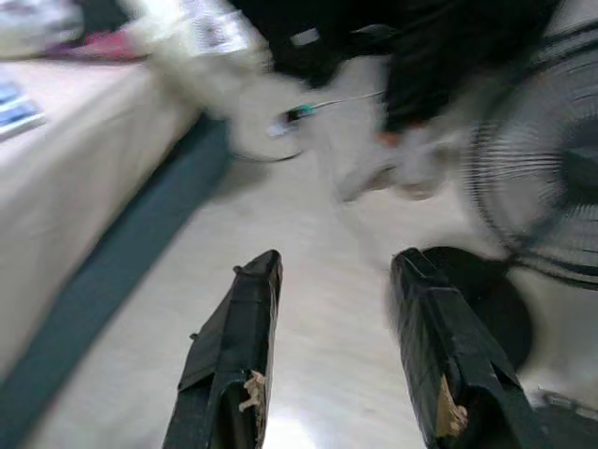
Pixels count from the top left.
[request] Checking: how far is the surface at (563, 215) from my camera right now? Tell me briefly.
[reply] Roughly 51.5cm.
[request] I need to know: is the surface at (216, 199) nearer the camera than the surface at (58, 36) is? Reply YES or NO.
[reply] NO.
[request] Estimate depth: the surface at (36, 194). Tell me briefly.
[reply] Looks like 50.7cm.
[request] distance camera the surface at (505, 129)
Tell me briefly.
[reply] Roughly 52.1cm.
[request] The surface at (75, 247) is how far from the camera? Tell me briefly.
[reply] Looks like 58.9cm.
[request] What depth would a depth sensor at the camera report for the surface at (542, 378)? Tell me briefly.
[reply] 76.8cm from the camera.
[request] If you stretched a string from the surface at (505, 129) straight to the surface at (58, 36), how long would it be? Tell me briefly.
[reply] Roughly 65.7cm in a straight line.
